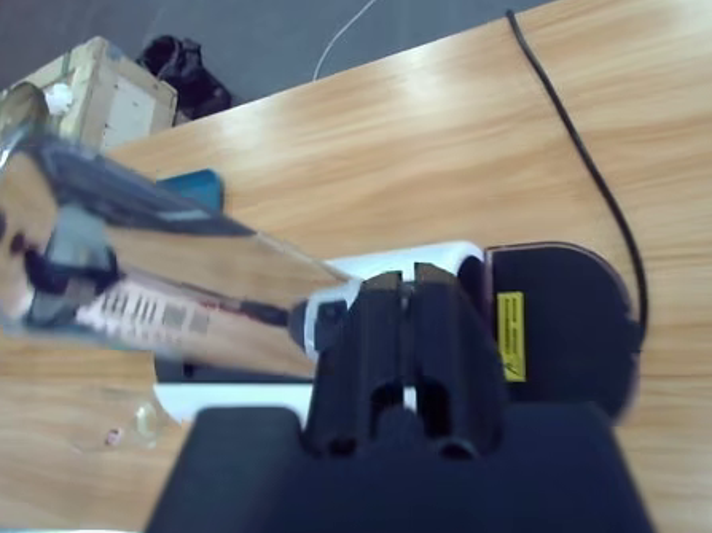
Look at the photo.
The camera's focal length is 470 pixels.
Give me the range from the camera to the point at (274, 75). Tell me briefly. Estimated at 190.0 centimeters.
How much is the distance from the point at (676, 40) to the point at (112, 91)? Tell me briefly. Looks like 140.7 centimeters.
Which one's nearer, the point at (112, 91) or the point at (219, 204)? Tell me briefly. The point at (219, 204), I think.
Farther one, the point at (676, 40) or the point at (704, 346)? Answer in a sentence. The point at (676, 40) sits farther back.
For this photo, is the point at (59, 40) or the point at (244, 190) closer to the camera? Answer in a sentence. The closer one is the point at (244, 190).
